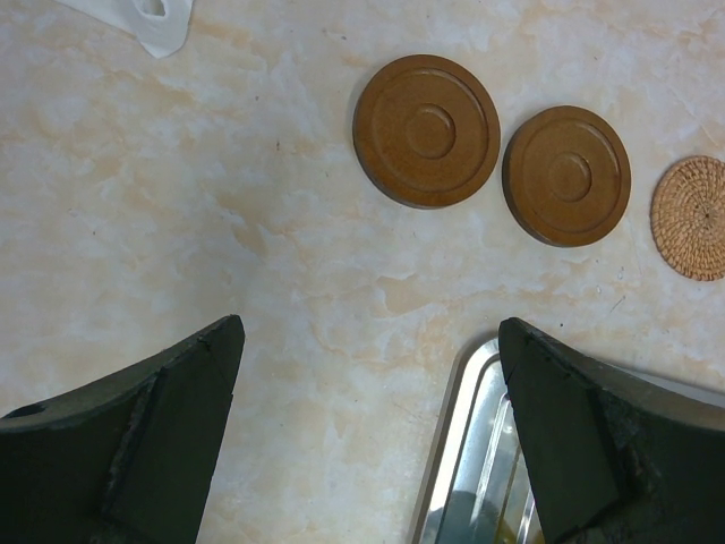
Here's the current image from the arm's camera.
Question: Work out which of the dark wooden coaster at (426,130) and the woven coaster at (688,203) is closer to the camera.
Answer: The dark wooden coaster.

Question: How wide is the dark wooden coaster at (426,130) where the fingers would close on it? [cm]
Answer: 10.8 cm.

